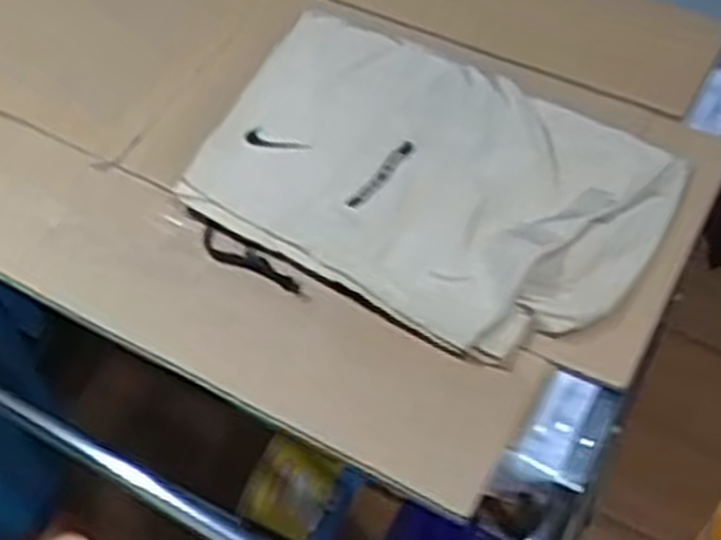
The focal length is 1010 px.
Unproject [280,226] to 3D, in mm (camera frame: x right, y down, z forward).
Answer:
(-59, -32, 746)

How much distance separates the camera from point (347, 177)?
769 mm

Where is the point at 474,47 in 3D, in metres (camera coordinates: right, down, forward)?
(0.099, -0.194, 0.876)

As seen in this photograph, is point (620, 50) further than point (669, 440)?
No

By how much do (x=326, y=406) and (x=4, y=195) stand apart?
0.319 m

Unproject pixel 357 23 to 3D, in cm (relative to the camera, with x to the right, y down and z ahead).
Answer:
(-0.3, -21.3, 86.9)

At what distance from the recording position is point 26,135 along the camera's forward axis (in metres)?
0.822

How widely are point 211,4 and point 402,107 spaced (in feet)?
0.938

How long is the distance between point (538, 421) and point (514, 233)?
141 mm

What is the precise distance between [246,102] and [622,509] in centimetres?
119.8

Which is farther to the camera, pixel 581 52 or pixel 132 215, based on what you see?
pixel 581 52

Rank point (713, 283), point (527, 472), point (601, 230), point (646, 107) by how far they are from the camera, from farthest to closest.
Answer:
point (713, 283)
point (646, 107)
point (601, 230)
point (527, 472)

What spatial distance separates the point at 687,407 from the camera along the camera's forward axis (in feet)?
5.625

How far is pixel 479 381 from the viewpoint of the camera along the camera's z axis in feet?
2.266

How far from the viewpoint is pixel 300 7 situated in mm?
939

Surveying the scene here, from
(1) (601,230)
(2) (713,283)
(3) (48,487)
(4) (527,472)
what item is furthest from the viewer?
(2) (713,283)

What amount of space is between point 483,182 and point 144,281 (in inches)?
10.40

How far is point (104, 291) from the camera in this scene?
2.434 ft

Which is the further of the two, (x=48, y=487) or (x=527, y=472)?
(x=48, y=487)

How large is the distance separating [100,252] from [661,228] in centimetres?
41.9

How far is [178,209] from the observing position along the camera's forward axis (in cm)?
77.6

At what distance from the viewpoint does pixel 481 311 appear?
70.4cm

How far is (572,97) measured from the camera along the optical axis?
0.826m
